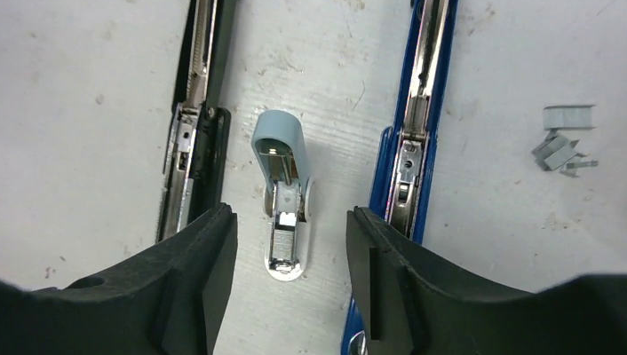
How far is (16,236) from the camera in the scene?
0.276 meters

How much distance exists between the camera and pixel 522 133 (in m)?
0.225

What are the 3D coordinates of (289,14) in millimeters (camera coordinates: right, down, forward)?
(-15, -106, 246)

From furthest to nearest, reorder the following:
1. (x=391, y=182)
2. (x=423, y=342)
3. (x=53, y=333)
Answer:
(x=391, y=182), (x=423, y=342), (x=53, y=333)

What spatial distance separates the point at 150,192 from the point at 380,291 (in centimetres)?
20.6

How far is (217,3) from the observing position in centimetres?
22.5

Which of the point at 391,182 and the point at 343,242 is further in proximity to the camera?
the point at 343,242

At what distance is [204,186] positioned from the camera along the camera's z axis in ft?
0.786

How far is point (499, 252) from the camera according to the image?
22.7cm

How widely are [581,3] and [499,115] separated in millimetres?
78

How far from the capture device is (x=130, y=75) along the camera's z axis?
0.262 meters

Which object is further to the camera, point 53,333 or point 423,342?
point 423,342

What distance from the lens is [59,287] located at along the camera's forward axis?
0.886 ft

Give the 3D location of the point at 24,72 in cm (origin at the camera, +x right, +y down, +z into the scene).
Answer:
(-21.8, -7.9, 27.6)

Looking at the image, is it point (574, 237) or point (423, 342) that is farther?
point (574, 237)

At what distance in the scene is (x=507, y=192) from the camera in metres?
0.226

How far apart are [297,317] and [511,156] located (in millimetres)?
160

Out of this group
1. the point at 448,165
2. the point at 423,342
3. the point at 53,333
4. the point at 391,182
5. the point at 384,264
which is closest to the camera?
the point at 53,333

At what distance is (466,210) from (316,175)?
0.091 metres

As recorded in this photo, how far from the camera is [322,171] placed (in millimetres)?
242

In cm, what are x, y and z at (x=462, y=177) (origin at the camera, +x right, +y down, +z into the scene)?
(8.7, 0.0, 23.0)

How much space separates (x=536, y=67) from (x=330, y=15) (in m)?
0.126

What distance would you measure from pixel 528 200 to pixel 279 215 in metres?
0.143
